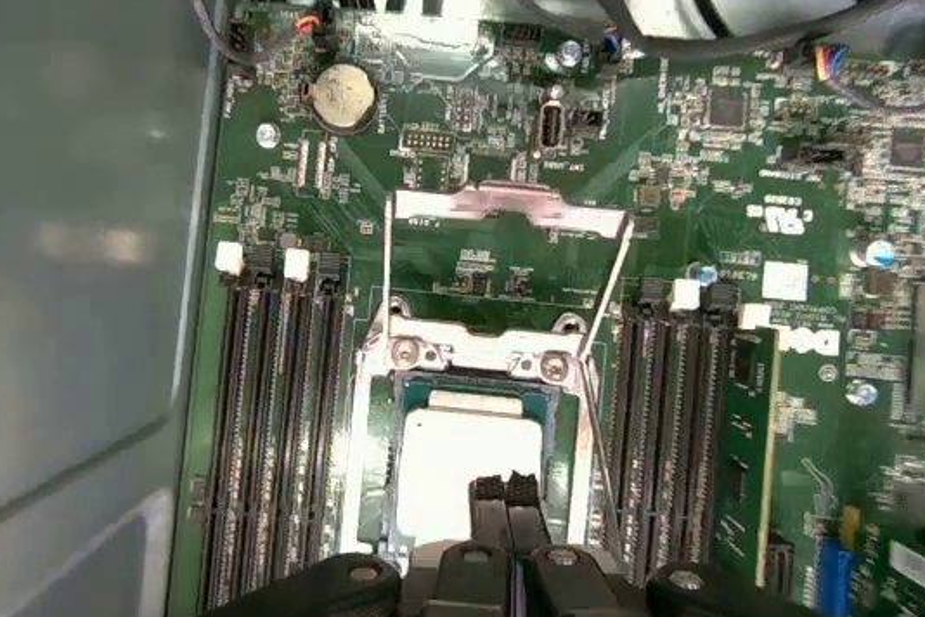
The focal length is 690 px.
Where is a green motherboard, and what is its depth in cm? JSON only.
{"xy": [482, 227], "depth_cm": 21.7}
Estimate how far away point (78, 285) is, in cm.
15.0
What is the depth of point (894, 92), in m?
0.218
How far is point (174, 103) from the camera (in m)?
0.192
